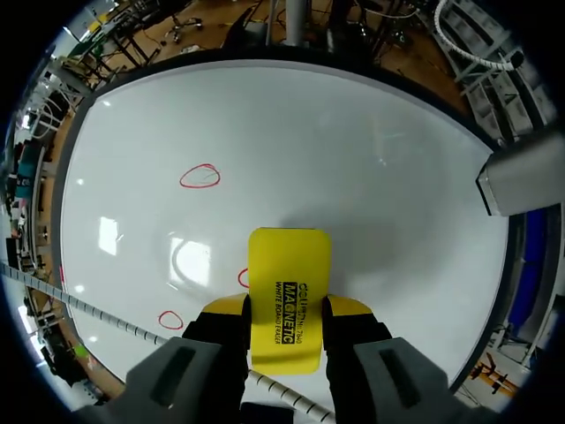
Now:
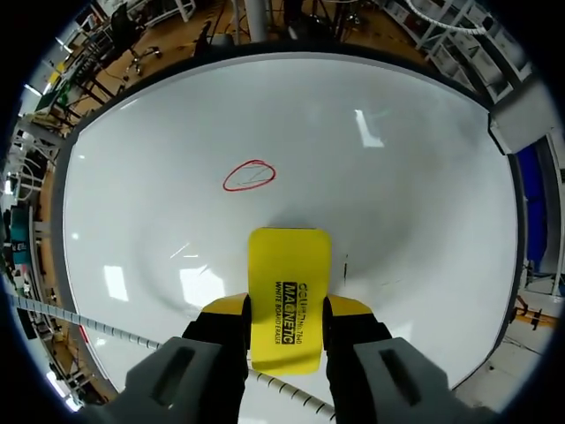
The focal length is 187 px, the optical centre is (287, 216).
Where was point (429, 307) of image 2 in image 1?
hidden
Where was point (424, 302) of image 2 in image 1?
hidden
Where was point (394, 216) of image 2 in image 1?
hidden
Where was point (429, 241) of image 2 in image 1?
[362, 283]
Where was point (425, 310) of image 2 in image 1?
hidden
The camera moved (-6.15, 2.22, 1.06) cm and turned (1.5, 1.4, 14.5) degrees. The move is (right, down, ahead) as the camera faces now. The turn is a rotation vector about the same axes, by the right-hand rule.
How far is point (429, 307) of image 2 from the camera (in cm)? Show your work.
Same point in image 1: hidden, so can't triangulate
Estimated depth ≈ 14.0 cm
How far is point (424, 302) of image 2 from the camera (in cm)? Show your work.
Same point in image 1: hidden, so can't triangulate
Estimated depth ≈ 14.1 cm
